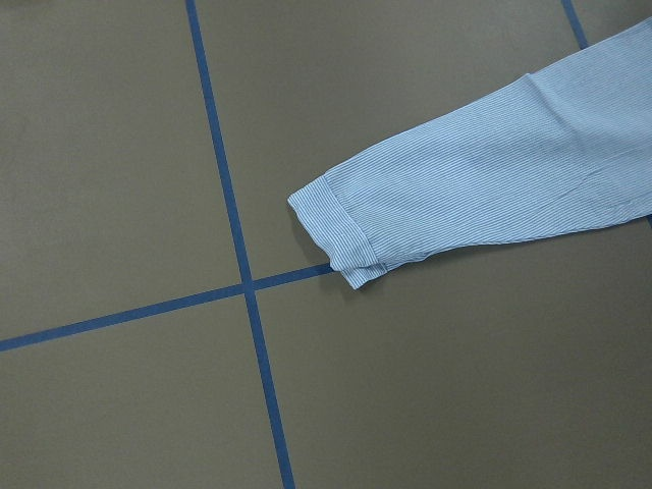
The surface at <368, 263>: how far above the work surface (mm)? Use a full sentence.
Relative to the work surface, the height of the surface at <368, 263> is 16mm.
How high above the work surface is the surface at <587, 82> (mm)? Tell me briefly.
The surface at <587, 82> is 0mm above the work surface.
